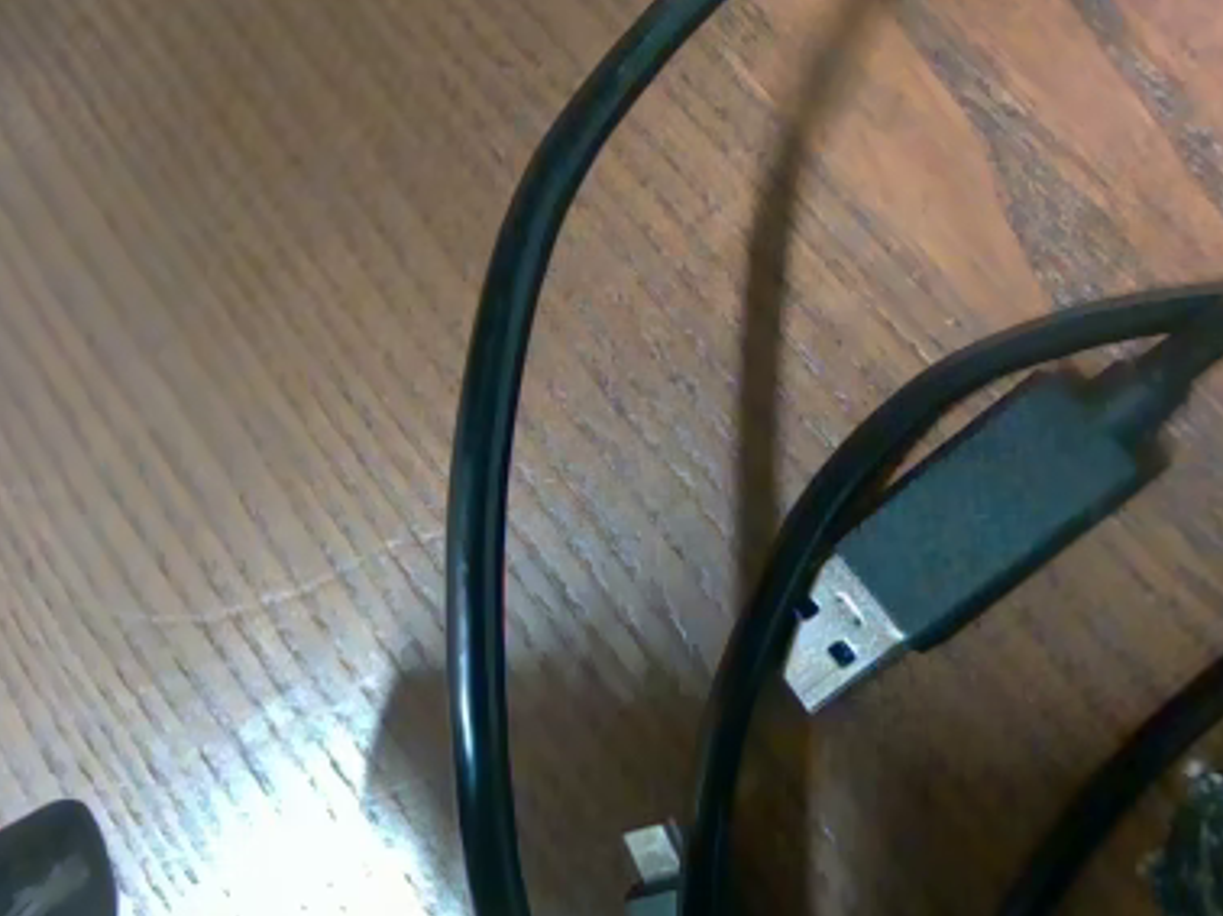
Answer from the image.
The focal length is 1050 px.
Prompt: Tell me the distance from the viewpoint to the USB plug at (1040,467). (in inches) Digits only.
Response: 4.0

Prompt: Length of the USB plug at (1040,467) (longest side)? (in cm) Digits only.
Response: 4.2

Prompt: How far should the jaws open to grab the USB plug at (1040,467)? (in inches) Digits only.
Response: 0.6

